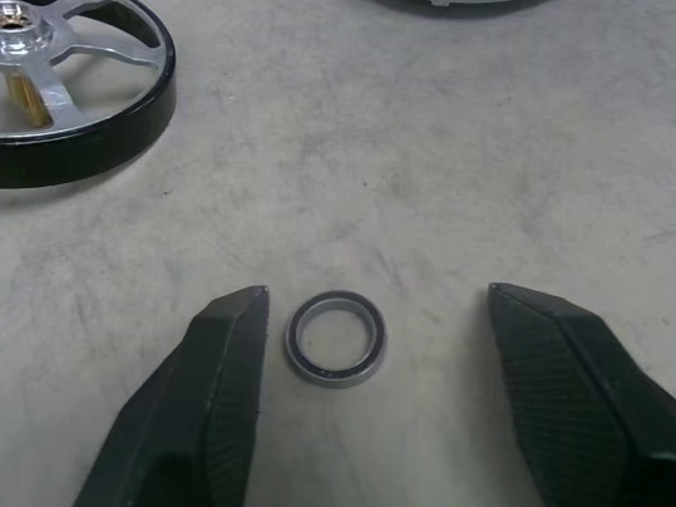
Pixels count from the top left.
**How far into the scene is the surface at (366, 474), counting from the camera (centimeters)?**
About 8.9 cm.

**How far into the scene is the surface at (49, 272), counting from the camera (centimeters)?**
About 11.1 cm.

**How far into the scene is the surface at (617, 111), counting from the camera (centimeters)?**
About 14.3 cm.

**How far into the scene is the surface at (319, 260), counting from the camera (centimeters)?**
About 11.4 cm.

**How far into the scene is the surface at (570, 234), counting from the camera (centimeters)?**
About 11.8 cm.

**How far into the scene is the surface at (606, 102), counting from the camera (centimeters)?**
About 14.5 cm.

